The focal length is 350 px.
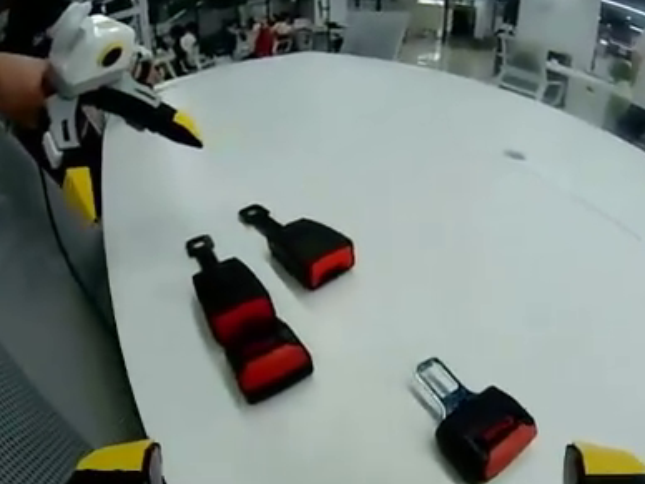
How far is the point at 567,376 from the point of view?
0.702 feet

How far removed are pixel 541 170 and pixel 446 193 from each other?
257mm

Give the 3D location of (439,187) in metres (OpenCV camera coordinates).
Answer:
(0.158, -0.079, 0.464)

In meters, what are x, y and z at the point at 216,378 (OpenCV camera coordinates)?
(-0.078, 0.096, 0.234)

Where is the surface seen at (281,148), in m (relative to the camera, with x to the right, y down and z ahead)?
(-0.068, -0.156, 0.572)

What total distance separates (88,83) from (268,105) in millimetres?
576

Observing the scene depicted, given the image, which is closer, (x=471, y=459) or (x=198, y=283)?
(x=471, y=459)

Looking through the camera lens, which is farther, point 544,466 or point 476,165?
point 476,165

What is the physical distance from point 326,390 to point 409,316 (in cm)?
9.5

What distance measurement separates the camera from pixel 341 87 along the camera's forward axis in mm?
925

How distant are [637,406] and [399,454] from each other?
214 mm

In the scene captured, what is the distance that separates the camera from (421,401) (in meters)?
0.212

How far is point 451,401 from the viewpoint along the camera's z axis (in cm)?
19.9

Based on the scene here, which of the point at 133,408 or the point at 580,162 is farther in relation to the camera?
the point at 580,162

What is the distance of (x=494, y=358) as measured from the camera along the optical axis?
0.236 meters

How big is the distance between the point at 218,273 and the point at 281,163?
27.4 centimetres

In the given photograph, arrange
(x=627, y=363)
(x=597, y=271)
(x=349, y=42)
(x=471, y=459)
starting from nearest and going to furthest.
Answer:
(x=471, y=459) < (x=627, y=363) < (x=597, y=271) < (x=349, y=42)

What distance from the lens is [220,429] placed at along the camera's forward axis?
0.200m

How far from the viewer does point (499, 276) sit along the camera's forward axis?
1.033 feet

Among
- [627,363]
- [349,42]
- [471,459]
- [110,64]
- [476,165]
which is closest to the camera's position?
[471,459]

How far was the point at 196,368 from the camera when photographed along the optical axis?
0.793 feet

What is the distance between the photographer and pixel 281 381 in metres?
0.215

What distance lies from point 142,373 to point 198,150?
0.460 metres
